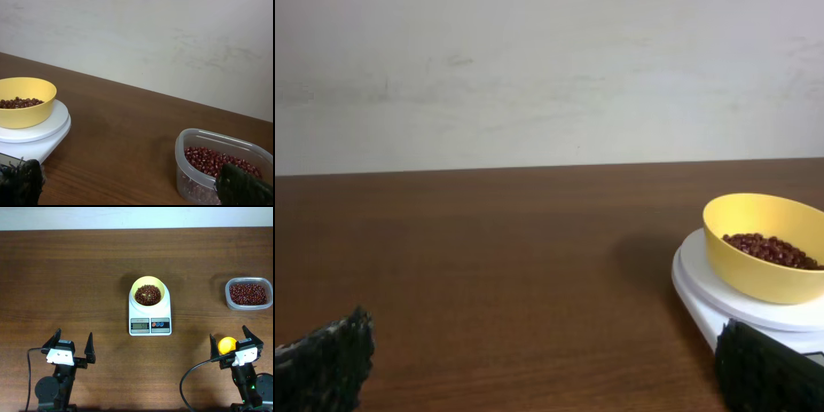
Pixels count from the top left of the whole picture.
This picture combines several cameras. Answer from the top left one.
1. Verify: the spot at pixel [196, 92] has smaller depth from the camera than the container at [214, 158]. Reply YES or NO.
NO
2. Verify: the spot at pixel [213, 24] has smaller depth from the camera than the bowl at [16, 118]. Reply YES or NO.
NO
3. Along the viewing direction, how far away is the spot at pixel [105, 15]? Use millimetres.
561 millimetres
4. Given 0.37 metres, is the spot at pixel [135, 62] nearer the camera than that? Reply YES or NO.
NO
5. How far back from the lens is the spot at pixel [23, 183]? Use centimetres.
7.9 centimetres
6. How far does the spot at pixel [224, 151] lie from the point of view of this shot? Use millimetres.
332 millimetres
